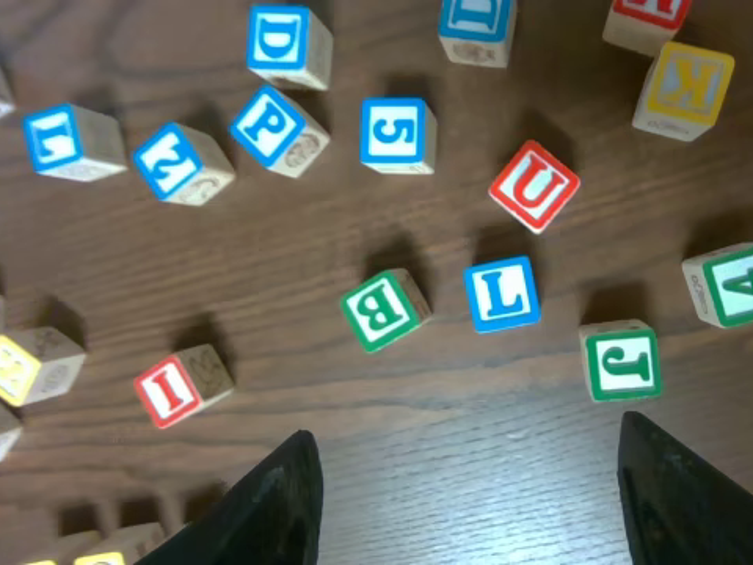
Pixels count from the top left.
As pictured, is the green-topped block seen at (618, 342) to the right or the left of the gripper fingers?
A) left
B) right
B
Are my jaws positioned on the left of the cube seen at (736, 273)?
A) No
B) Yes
B
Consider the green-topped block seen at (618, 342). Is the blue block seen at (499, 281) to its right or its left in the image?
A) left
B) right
A
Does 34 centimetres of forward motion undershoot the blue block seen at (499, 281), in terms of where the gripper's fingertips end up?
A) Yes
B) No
B
